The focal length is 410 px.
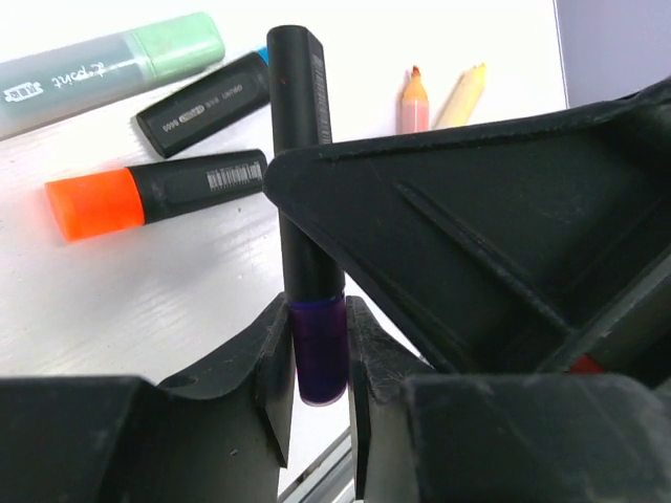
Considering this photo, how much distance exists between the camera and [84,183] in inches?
6.75

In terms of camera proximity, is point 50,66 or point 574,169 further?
point 50,66

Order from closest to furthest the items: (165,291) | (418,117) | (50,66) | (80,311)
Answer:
(50,66) → (80,311) → (165,291) → (418,117)

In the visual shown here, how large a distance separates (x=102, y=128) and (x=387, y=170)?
15.4 centimetres

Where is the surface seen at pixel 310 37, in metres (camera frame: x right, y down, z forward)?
(-0.007, -0.059, 0.109)

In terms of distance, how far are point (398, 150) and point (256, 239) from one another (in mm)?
160

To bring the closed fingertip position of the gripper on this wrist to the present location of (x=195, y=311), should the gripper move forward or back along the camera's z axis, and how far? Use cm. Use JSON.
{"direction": "forward", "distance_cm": 7.1}

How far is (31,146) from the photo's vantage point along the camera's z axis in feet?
0.556

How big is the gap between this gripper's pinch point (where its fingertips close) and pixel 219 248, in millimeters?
100

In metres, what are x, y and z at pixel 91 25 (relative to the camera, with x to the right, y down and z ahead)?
(-0.109, -0.102, 0.179)

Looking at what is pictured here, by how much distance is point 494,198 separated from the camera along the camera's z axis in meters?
0.088

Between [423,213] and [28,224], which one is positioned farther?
[28,224]

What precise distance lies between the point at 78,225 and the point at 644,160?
0.192 metres

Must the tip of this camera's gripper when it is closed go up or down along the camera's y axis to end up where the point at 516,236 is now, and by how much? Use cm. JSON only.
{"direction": "up", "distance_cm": 2.1}

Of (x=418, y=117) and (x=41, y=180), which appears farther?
(x=418, y=117)

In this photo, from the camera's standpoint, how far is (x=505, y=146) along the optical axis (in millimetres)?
86

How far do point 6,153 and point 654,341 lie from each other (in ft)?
0.738

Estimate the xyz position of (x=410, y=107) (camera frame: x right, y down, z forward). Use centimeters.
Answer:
(5.2, -10.9, 29.8)

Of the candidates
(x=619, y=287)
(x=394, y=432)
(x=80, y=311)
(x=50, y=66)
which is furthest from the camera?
(x=80, y=311)

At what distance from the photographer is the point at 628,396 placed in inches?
1.34

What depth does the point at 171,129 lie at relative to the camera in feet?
0.637

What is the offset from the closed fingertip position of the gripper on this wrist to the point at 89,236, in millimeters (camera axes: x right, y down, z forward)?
(-103, -25, 28)

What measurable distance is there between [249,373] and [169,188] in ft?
0.464

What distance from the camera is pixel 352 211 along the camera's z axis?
3.90 inches

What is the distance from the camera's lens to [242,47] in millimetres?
225

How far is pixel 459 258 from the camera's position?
90mm

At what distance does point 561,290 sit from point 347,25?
0.819 ft
